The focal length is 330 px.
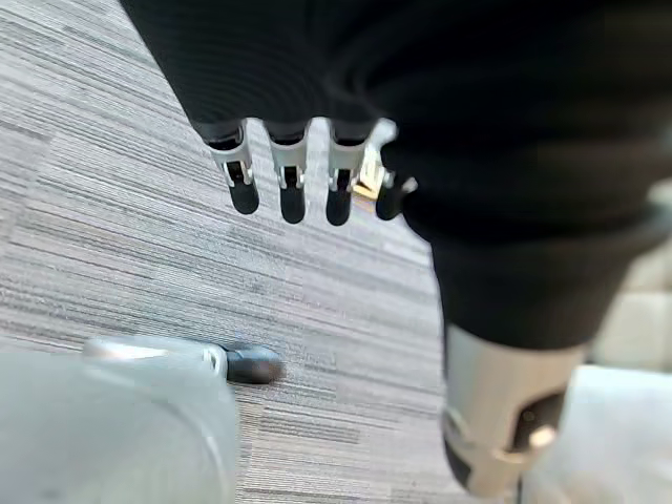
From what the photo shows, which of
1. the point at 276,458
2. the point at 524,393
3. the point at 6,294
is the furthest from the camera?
the point at 276,458

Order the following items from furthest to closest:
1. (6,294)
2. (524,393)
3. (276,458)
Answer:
(276,458) → (6,294) → (524,393)

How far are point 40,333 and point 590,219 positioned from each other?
25.81 inches

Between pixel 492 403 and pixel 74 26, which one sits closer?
pixel 492 403

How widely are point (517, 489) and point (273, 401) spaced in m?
0.68

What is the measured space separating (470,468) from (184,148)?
2.144ft

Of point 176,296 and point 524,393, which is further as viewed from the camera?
point 176,296

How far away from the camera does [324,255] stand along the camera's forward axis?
677mm

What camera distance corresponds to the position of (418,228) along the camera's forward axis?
0.218ft

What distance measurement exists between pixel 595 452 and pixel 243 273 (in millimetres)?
826

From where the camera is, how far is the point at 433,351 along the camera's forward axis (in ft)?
2.50

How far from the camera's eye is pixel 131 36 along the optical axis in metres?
0.57

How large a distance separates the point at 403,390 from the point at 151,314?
0.52m

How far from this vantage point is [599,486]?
2.252 ft

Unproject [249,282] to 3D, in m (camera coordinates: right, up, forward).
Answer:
(-0.175, -0.022, 0.610)

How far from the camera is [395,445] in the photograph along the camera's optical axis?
27.59 inches

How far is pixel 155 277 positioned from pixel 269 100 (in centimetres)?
55.4

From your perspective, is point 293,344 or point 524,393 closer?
point 524,393

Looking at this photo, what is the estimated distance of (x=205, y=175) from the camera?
0.60m

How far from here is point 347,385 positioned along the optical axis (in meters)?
0.67

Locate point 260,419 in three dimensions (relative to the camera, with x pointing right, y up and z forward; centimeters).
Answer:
(-14.9, -26.8, 59.7)

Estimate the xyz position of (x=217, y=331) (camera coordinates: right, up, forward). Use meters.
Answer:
(-0.222, -0.106, 0.582)

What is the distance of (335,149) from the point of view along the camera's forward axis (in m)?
0.15
